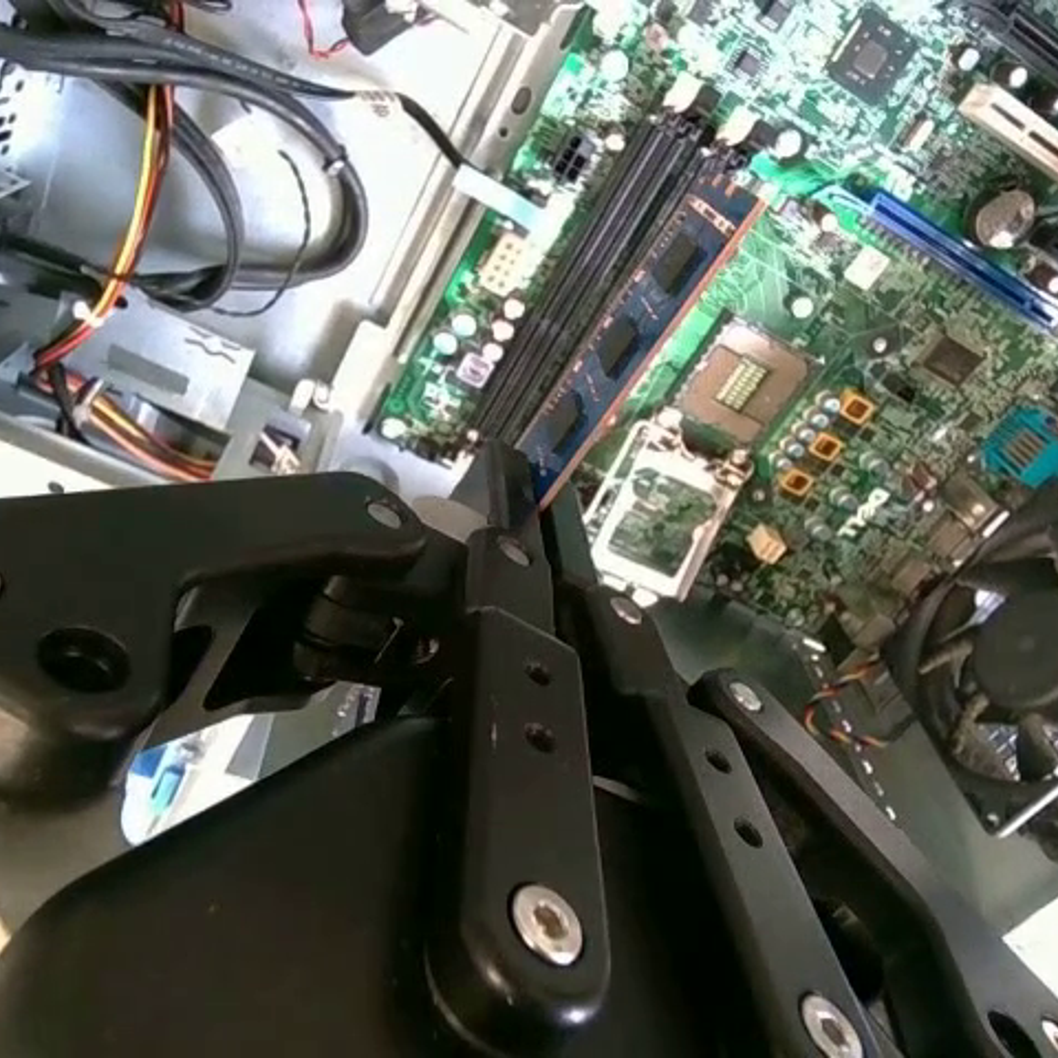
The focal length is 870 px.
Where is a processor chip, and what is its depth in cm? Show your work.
Location: (871, 60)
Endpoints: (844, 37), (901, 75)
Size in pixels = √((901 − 844)² + (75 − 37)²) = 69 px
Physical size ≈ 2.3 cm
Distance = focal length × physical size / size in pixels = 870 × 2.3 / 69 = 29.0 cm
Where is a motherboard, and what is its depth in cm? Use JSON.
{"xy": [832, 270], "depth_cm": 31.4}
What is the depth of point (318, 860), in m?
0.07
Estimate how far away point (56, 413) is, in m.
0.28
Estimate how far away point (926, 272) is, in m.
0.32
